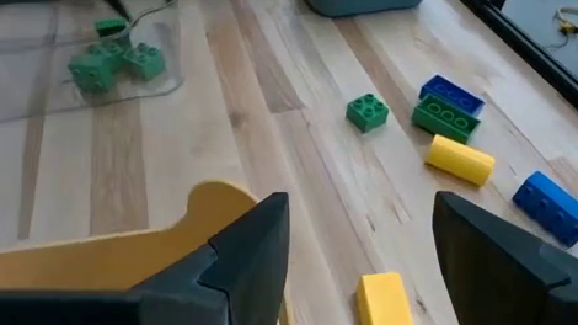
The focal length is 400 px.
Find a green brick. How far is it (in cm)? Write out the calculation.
Location: (367, 110)
Opposite edges: (354, 101), (379, 125)
Apparent span = √((379 − 354)² + (125 − 101)²) = 35 px
True span ≈ 3.7 cm
Depth = focal length × true span / apparent span = 400 × 3.7 / 35 = 42.3 cm
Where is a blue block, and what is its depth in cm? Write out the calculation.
Location: (550, 206)
Opposite edges: (542, 225), (569, 193)
Apparent span = √((569 − 542)² + (225 − 193)²) = 42 px
True span ≈ 3.7 cm
Depth = focal length × true span / apparent span = 400 × 3.7 / 42 = 35.2 cm
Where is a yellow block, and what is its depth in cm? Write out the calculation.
Location: (385, 316)
Opposite edges: (362, 323), (409, 314)
Apparent span = √((409 − 362)² + (323 − 314)²) = 48 px
True span ≈ 3.3 cm
Depth = focal length × true span / apparent span = 400 × 3.3 / 48 = 27.5 cm
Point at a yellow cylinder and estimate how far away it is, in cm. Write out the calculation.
Location: (454, 158)
Opposite edges: (429, 148), (490, 172)
Apparent span = √((490 − 429)² + (172 − 148)²) = 66 px
True span ≈ 6.0 cm
Depth = focal length × true span / apparent span = 400 × 6.0 / 66 = 36.4 cm
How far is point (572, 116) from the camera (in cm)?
47.4
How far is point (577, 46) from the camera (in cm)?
235.0
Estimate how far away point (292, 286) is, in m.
0.31
